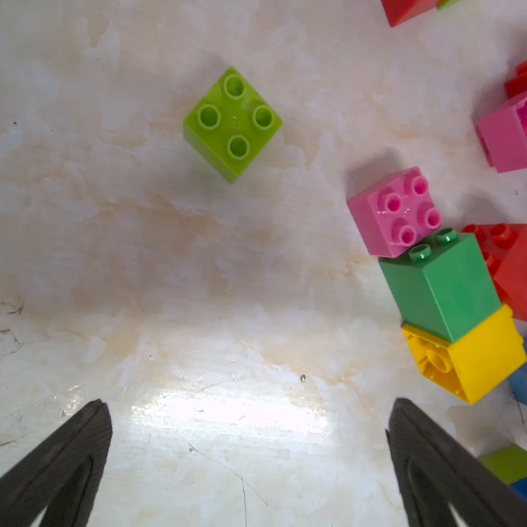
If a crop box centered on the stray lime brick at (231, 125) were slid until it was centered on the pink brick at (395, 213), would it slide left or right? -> right
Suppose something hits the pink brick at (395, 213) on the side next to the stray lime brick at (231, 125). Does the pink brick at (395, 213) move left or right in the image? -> right
